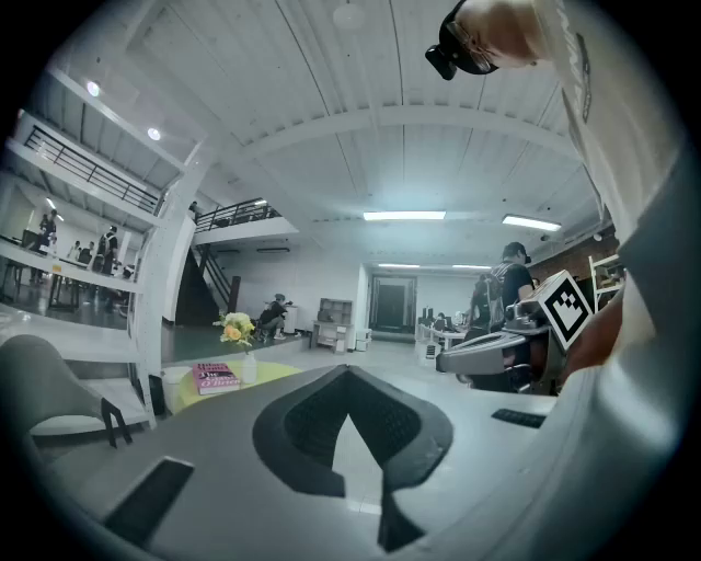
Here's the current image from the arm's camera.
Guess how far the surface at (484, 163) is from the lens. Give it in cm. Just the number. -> 148
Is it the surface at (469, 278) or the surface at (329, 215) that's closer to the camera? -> surface at (329, 215)
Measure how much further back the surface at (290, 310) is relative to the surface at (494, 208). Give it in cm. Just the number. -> 207
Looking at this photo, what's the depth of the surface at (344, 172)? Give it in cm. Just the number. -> 210
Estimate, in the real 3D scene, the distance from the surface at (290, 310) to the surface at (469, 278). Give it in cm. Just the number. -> 669
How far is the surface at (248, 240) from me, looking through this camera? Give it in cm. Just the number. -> 441
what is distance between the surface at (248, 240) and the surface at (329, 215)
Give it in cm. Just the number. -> 286
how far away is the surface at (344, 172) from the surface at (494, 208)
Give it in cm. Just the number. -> 263
